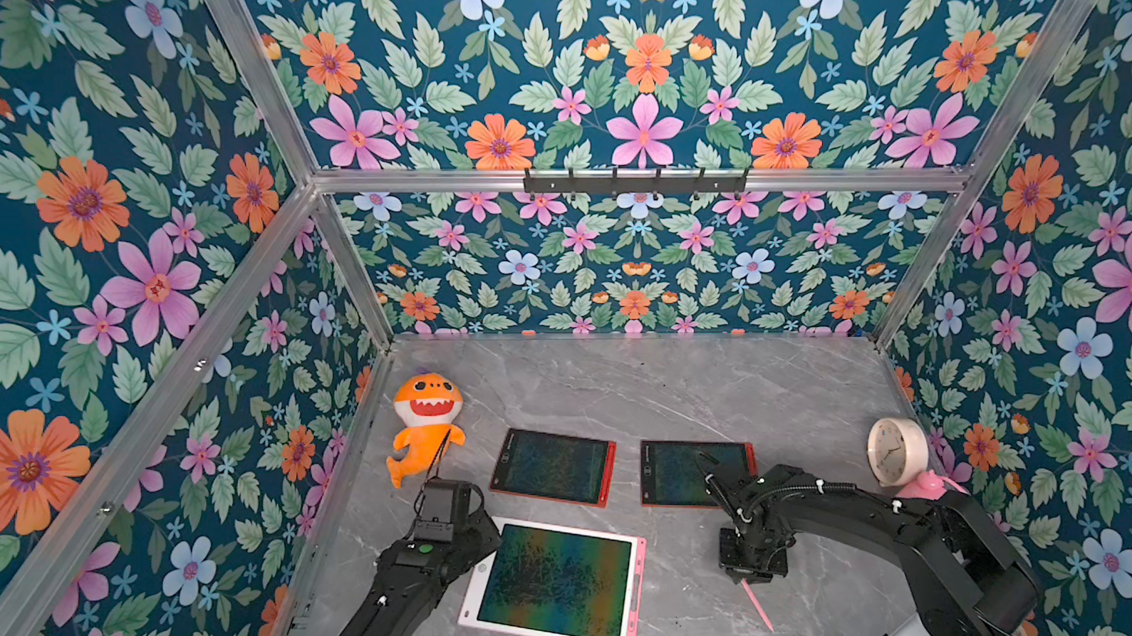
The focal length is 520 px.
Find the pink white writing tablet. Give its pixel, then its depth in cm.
(580, 585), 86.6 cm
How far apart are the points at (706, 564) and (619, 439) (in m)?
0.290
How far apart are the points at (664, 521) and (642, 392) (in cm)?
29.7
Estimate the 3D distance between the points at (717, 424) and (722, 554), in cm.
32.9
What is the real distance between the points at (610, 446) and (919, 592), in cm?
62.8
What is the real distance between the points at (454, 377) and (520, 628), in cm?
56.0
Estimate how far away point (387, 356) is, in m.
1.225
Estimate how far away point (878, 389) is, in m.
1.131
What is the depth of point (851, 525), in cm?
54.5
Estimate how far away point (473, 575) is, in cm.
87.5
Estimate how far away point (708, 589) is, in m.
0.867
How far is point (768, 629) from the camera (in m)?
0.822
